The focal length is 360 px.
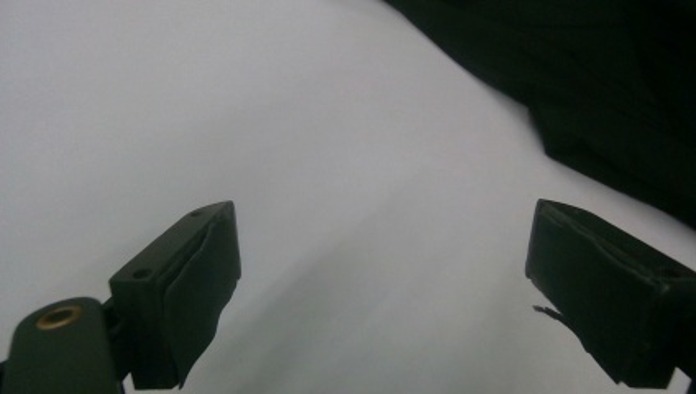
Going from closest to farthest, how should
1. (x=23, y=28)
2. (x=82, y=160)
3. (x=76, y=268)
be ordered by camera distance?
(x=76, y=268)
(x=82, y=160)
(x=23, y=28)

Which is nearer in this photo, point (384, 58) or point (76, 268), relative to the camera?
point (76, 268)

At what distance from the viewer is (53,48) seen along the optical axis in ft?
0.599

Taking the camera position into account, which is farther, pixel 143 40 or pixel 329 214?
pixel 143 40

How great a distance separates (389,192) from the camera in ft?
0.539

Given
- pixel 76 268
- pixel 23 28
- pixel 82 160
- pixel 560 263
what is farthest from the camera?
pixel 23 28

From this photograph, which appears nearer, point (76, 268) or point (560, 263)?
point (560, 263)

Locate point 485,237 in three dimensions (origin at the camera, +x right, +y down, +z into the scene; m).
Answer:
(0.061, 0.018, 0.159)

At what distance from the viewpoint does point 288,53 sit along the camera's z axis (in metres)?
0.204

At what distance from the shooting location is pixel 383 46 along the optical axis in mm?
218

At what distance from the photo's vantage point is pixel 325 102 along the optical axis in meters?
0.188

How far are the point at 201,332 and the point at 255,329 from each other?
0.056m

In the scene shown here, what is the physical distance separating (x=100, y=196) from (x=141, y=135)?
3.4 centimetres

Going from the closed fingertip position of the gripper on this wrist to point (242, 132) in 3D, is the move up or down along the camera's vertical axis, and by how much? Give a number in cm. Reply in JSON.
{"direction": "up", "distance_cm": 3.9}

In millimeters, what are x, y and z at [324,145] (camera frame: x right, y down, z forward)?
(-12, -25, 173)

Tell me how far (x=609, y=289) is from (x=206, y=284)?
0.082m

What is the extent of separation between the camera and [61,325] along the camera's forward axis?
0.058 meters

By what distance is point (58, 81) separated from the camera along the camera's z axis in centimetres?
17.2

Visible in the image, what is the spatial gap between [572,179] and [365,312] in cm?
13.0

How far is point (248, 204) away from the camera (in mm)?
152

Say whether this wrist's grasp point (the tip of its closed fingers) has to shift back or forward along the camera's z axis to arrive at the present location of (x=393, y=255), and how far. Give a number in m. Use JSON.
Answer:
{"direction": "forward", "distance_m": 0.035}

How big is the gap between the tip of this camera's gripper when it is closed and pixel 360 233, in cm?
3.9

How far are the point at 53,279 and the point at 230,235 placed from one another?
0.285ft

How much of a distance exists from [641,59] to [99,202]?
32.0cm

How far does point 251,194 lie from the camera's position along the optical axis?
6.10 inches

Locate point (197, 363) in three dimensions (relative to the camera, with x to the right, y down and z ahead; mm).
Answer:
(-51, 56, 120)

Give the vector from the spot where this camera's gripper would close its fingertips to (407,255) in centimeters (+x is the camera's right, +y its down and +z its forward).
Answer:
(1.5, 1.7, 3.6)
